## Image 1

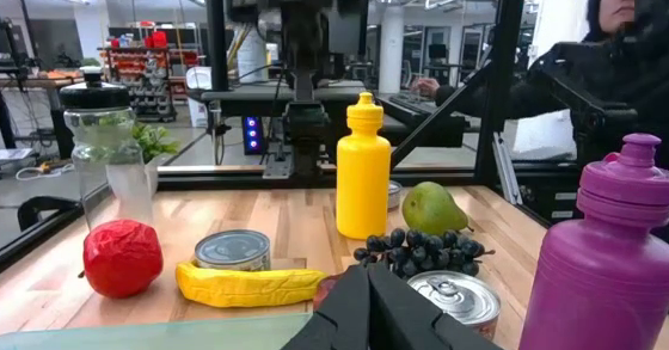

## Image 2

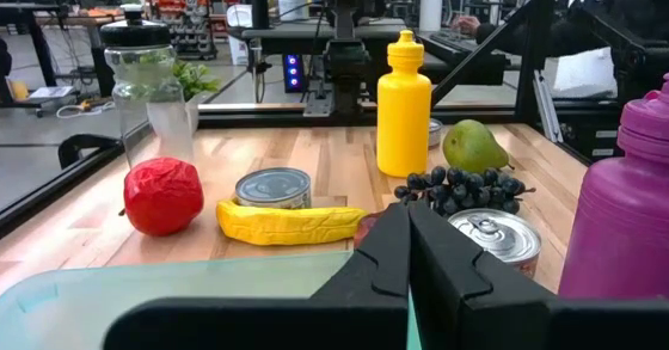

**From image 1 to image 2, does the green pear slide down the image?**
No

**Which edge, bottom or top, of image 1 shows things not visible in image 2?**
Top

